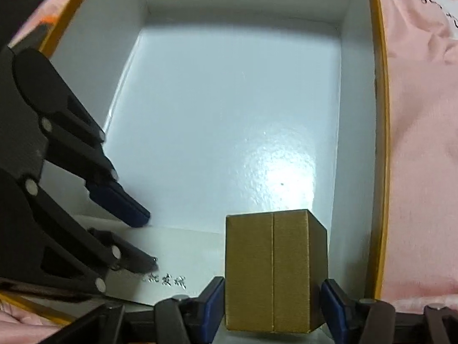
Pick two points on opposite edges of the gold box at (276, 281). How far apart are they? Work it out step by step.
Real span: about 5.0 cm
Edge pixels: (276, 211), (276, 333)
Apparent span = 333 - 211 = 122 px
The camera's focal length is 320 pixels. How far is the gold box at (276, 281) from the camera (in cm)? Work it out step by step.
Depth = focal length * real span / apparent span = 320 * 5.0 / 122 = 13.1 cm
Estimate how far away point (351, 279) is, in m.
0.172
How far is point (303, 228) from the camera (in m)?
0.128
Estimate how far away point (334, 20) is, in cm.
28.1
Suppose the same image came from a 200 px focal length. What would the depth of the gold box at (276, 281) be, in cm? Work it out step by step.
Depth = focal length * real span / apparent span = 200 * 5.0 / 122 = 8.2 cm
